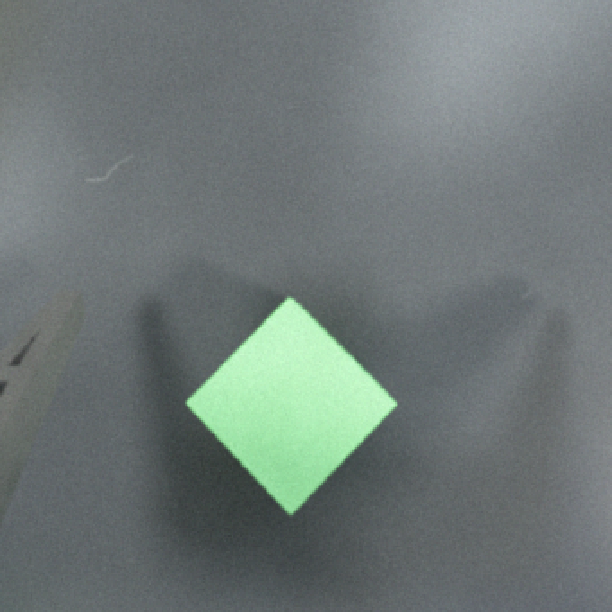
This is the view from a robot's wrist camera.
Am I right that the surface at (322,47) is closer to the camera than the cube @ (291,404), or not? No.
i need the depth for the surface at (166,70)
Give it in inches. ~5.2 inches.
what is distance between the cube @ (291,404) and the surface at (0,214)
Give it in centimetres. ~8.9 centimetres.
